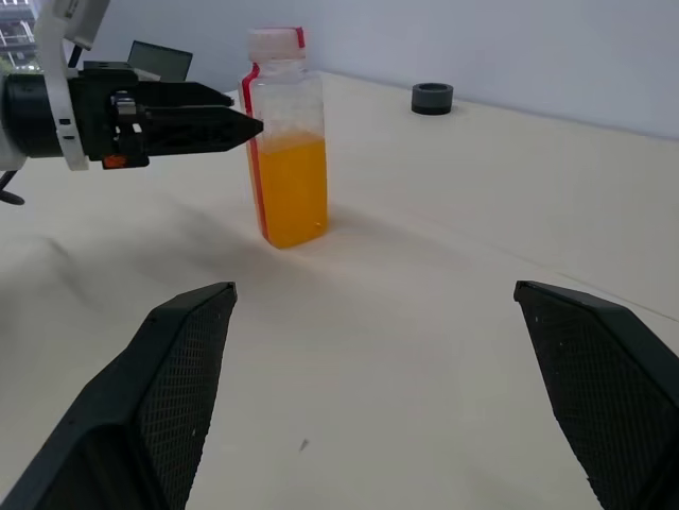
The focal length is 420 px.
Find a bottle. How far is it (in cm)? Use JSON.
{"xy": [281, 95], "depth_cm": 27.7}
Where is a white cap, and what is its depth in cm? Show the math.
Position in the image: (267, 43)
Opposite edges: (249, 46), (304, 42)
Apparent size = sqrt((304 - 249)**2 + (46 - 42)**2) = 55 px
True size ~ 3.5 cm
Distance = focal length * true size / apparent size = 420 * 3.5 / 55 = 26.7 cm
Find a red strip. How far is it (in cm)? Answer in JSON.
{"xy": [253, 74], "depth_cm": 26.7}
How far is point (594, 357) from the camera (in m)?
0.073
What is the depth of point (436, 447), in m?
0.198
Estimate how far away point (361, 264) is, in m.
0.321
